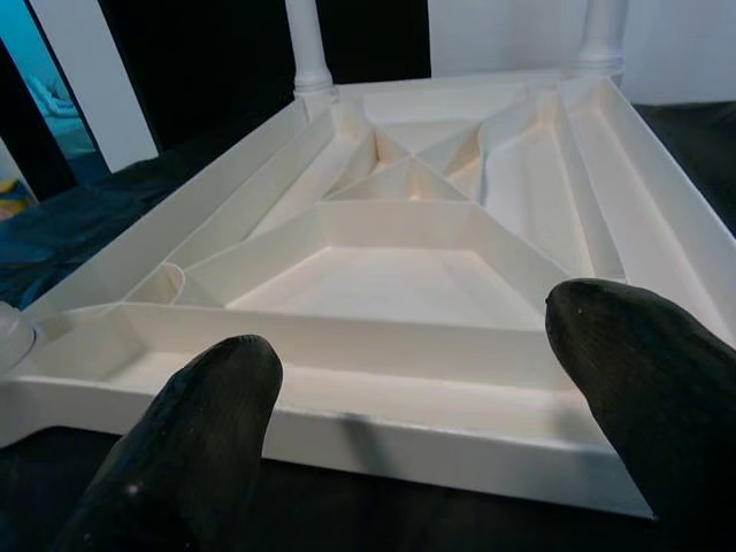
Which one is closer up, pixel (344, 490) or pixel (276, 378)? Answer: pixel (276, 378)
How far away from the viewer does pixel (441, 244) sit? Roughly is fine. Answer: The camera is 0.26 m from pixel (441, 244).
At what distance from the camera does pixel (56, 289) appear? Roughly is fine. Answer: I'd estimate 0.20 m.
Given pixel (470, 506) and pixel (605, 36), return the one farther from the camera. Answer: I think pixel (605, 36).
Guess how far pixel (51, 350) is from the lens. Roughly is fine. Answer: Its depth is about 0.18 m.
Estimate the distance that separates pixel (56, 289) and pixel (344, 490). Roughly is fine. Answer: I get 0.15 m.
